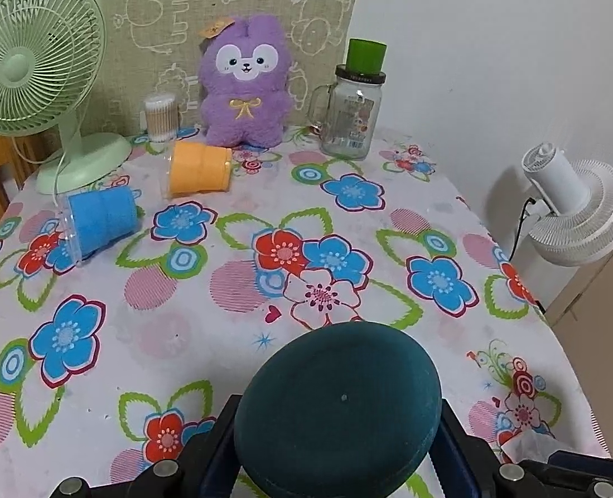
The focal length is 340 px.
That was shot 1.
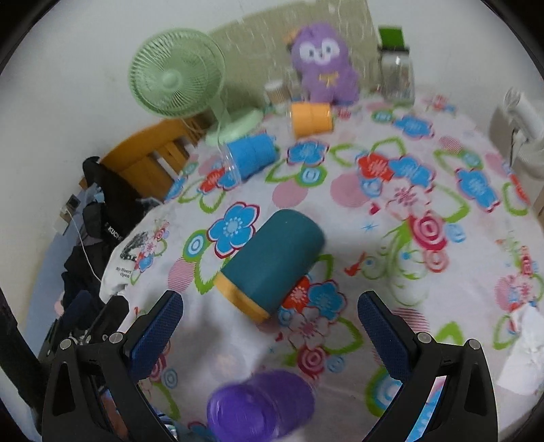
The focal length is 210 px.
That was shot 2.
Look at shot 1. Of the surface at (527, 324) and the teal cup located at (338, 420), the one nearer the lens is the teal cup located at (338, 420).
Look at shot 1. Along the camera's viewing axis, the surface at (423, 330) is 11.4 inches out.
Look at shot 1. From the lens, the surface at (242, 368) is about 9.7 inches away.
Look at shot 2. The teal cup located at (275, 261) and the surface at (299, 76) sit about 20.7 inches from each other.
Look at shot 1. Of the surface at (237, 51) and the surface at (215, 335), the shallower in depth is the surface at (215, 335).
